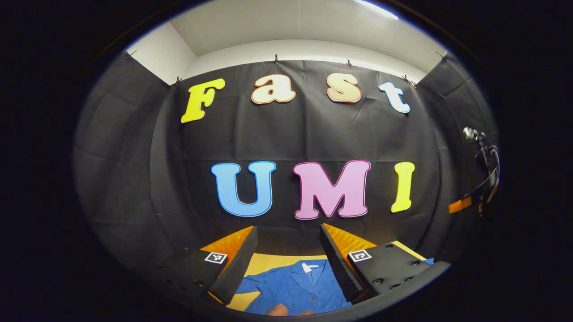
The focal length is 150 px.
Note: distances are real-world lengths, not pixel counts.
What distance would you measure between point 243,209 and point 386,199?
0.717m

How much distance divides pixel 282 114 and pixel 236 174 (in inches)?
15.14

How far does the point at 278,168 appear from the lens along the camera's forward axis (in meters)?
0.631

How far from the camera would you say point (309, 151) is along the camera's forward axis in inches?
23.82

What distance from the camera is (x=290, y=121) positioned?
0.613 meters

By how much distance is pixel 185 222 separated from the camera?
2.167ft

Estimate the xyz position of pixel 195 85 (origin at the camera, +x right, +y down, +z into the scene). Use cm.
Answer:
(-58.8, -58.7, 64.8)

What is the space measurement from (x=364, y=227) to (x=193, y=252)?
2.596 ft

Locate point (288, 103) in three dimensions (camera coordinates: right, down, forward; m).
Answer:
(0.013, -0.327, 0.609)

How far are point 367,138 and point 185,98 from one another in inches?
42.65

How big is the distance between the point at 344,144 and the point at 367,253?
582 mm

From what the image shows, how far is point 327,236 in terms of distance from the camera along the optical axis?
4.38 inches

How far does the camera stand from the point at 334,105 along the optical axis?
58.8cm

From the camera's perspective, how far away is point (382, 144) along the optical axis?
0.569 metres

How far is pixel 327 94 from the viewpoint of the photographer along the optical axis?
0.595m

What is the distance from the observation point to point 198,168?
66.7 cm

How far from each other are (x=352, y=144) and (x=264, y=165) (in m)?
0.409

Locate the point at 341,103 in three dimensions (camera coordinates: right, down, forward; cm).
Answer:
(26.4, -33.5, 58.7)
